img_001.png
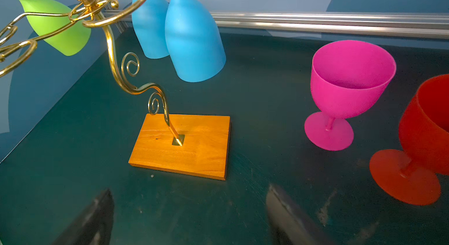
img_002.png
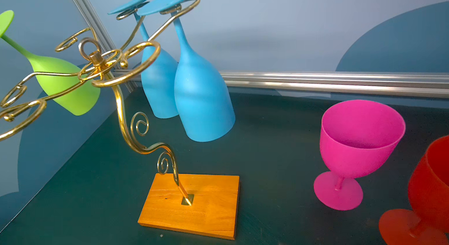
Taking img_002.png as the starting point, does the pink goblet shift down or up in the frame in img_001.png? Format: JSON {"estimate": "up"}
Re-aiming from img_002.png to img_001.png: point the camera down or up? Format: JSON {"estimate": "down"}
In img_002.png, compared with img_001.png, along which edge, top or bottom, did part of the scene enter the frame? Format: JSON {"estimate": "top"}
